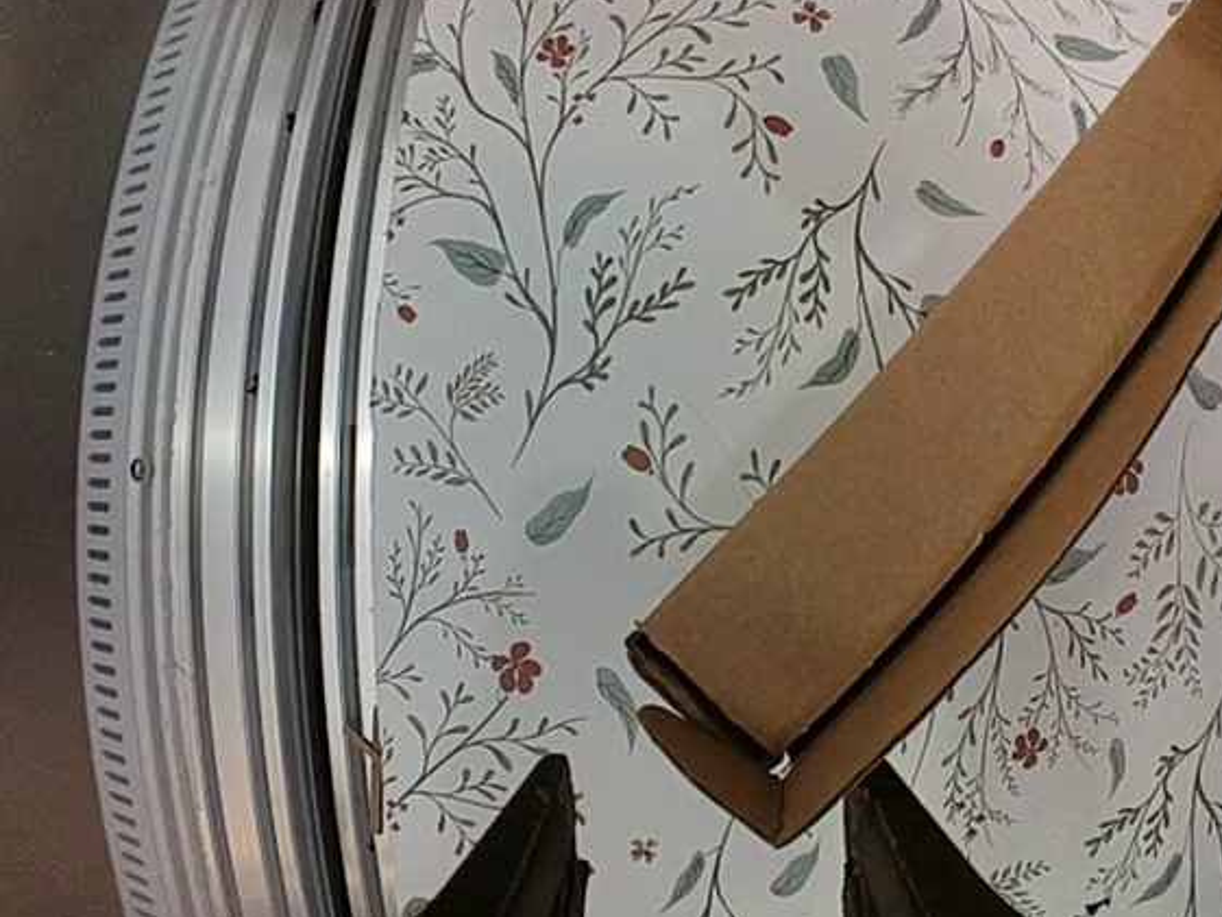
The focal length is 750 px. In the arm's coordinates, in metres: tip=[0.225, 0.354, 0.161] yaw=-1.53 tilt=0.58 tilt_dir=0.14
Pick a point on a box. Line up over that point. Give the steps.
Box: pixel (807, 645)
Going straight down, the gripper lands at: (736, 623)
Gap right in the picture ≈ 0.014 m
Gap up in the picture ≈ 0.018 m, ignoring height (the point only appears below the landing spot because of the viewpoint)
Picture right, in the arm's axes = (cos(yaw), sin(yaw)) = (cos(-1.53), sin(-1.53)) = (0.041, -0.999)
Picture up, in the arm's axes = (-sin(yaw), cos(yaw)) = (0.999, 0.041)
Move = gap right × picture right + gap up × picture up = 0.014 × (0.041, -0.999) + 0.018 × (0.999, 0.041) = (0.019, -0.013) m
New position = tip + move = (0.225, 0.354) + (0.019, -0.013) = (0.244, 0.341) m
Distance to move = √(0.019² + (-0.013)²) = 0.023 m
Lined up before moving (within 0.02 m)? 0.023 ≥ 0.02, so no
